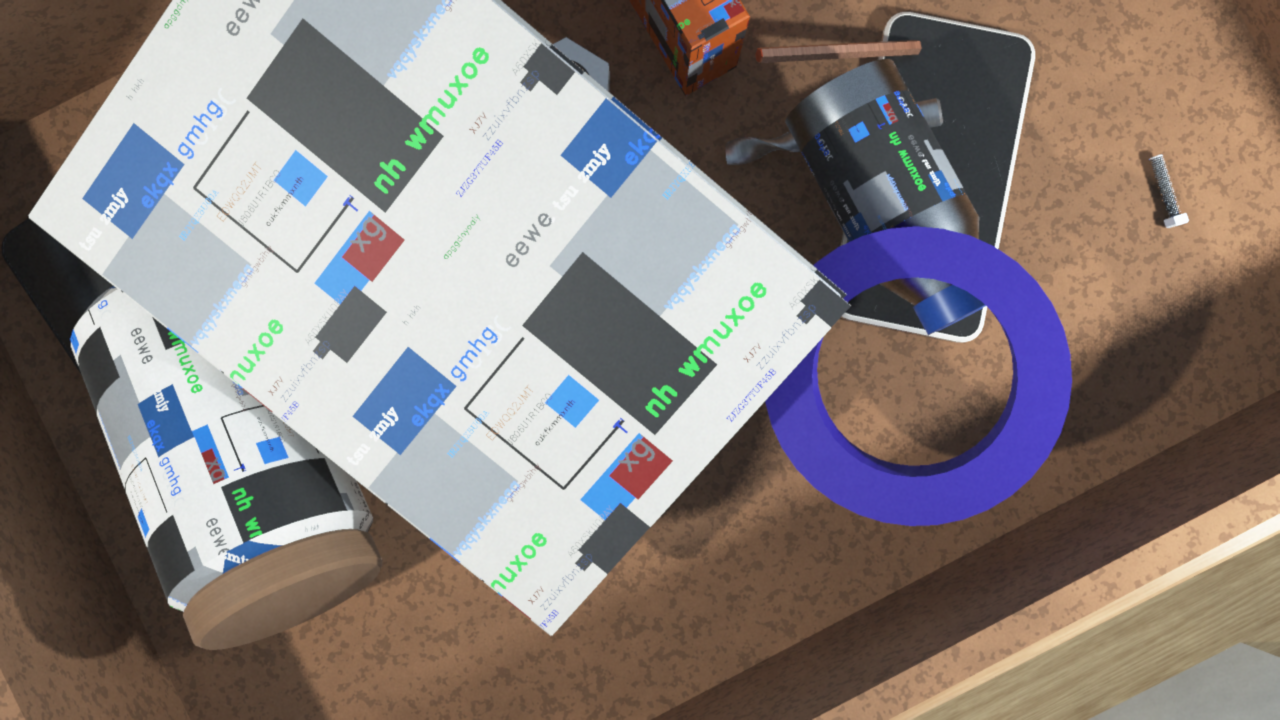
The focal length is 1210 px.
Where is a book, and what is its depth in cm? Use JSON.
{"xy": [442, 268], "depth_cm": 43.2}
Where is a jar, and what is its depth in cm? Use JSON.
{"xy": [220, 484], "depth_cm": 44.1}
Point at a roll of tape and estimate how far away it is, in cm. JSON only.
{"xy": [1006, 442], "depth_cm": 45.1}
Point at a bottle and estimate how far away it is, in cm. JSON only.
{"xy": [885, 174], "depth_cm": 47.8}
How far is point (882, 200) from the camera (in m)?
0.479
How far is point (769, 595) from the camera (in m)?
0.547
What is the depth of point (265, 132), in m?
0.427
